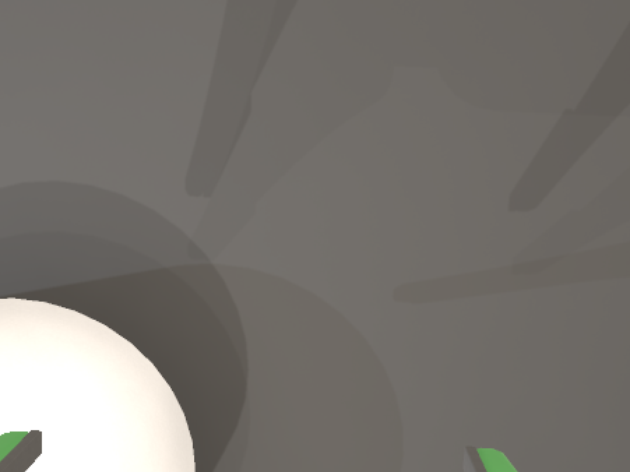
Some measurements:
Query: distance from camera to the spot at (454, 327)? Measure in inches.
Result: 6.5 in
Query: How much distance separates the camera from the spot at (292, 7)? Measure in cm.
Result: 15.2 cm
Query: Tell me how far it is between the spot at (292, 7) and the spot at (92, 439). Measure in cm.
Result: 11.5 cm
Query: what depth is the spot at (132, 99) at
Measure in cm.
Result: 15.7 cm
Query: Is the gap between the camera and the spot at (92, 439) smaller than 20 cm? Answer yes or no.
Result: Yes
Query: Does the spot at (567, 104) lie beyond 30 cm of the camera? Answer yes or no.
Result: No
